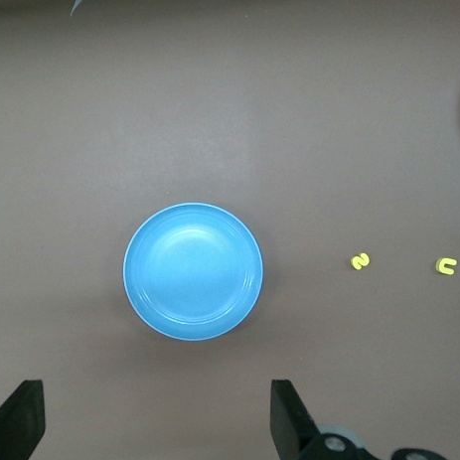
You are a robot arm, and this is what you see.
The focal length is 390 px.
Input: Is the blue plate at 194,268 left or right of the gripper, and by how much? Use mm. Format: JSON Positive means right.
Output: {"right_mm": 26}
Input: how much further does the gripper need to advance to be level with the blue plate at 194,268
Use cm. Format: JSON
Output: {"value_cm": 40.0}
